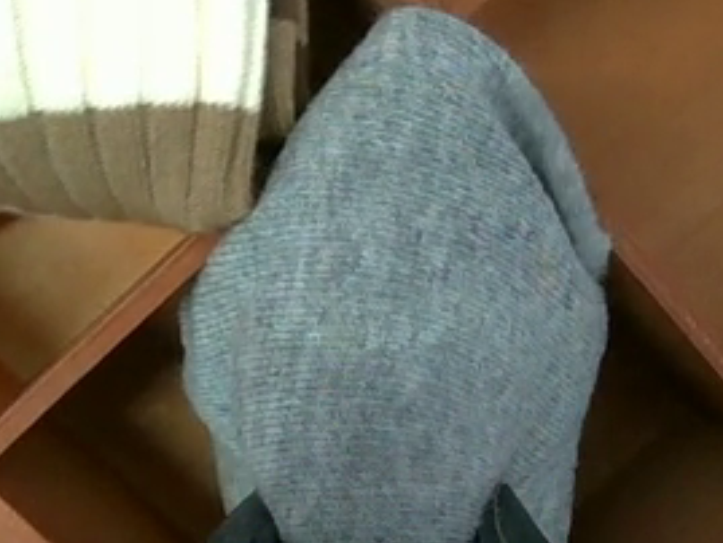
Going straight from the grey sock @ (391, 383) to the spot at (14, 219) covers 8.7 cm.
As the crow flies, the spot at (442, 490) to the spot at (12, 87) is 6.7 cm.
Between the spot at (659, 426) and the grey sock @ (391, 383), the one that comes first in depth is the grey sock @ (391, 383).
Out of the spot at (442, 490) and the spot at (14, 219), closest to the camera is the spot at (442, 490).
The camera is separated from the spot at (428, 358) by 12.0 cm.
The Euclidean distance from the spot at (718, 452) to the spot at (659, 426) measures 2.2 cm.
